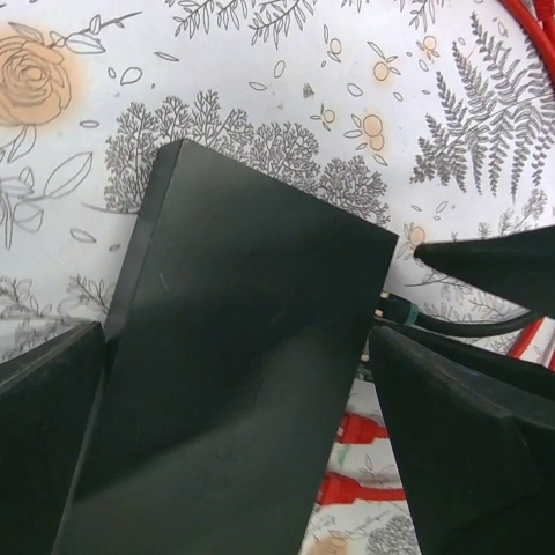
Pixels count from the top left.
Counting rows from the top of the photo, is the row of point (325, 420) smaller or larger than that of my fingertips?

Larger.

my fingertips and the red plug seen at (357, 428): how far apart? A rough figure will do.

About 9 cm.

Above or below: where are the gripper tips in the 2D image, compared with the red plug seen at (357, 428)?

Above.

